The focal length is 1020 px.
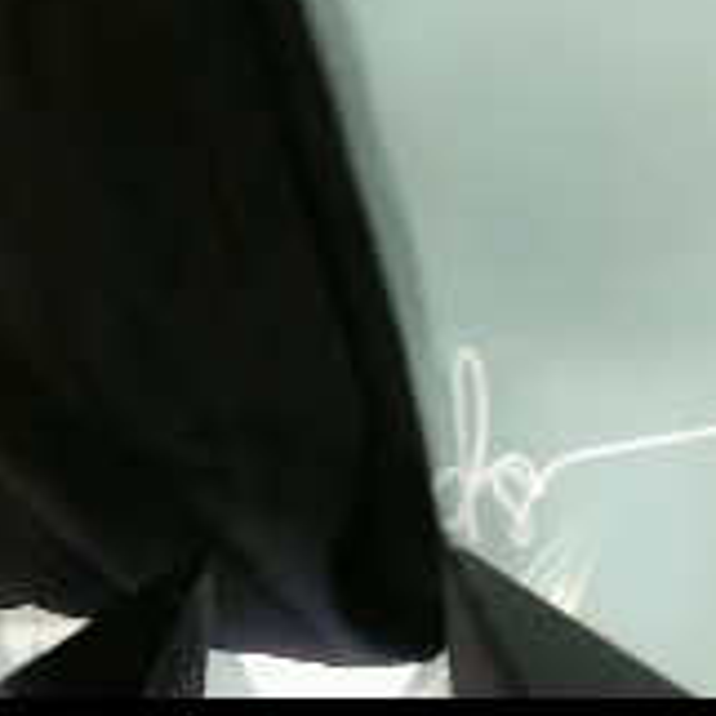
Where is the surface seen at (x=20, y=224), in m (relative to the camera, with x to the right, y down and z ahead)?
(-0.090, -0.035, 0.268)

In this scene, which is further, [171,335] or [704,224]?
[171,335]

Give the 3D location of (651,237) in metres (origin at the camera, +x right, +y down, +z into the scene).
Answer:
(0.055, -0.022, 0.194)

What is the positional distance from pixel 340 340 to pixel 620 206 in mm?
73

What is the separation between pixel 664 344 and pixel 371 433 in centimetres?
7.6

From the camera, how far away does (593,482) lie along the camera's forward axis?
222mm

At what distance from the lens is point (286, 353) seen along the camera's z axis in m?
0.247

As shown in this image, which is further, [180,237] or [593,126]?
[180,237]

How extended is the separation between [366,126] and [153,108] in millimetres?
52

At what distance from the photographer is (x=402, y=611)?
0.854 ft

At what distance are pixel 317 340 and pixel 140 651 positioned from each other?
11.1 centimetres

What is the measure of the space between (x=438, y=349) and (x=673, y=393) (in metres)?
0.053

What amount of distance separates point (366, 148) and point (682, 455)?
0.301ft

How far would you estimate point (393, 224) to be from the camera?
0.736 feet

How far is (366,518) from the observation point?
0.837 ft

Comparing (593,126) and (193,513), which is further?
(193,513)

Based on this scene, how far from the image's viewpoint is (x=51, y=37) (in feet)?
0.787

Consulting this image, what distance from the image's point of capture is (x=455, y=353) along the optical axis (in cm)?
22.8

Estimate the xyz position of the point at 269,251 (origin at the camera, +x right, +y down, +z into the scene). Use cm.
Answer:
(-2.1, -2.5, 23.9)

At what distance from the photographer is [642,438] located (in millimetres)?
211

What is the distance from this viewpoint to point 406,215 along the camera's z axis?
22.2 centimetres
